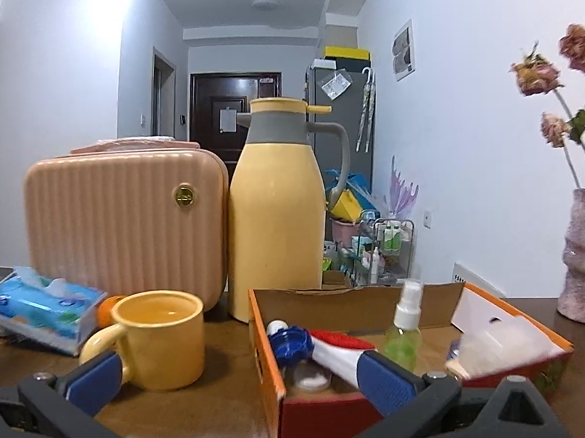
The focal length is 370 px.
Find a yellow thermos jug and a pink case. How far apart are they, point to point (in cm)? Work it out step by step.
Yellow thermos jug: pixel (276, 195), depth ≈ 47.2 cm
Pink case: pixel (106, 222), depth ≈ 48.4 cm
Difference in the image plane ≈ 23.3 cm
Depth difference = 48.4 − 47.2 = 1.2 cm
Straight-line distance = √(difference in the image plane² + depth difference²) = √(23.3² + 1.2²) = 23.3 cm
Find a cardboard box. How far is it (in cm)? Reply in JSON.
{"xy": [304, 422], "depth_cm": 24.2}
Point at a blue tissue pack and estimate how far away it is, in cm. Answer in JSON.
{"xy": [54, 313], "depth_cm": 39.6}
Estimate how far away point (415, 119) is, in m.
1.896
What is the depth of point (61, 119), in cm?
251.5
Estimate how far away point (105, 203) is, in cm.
47.7
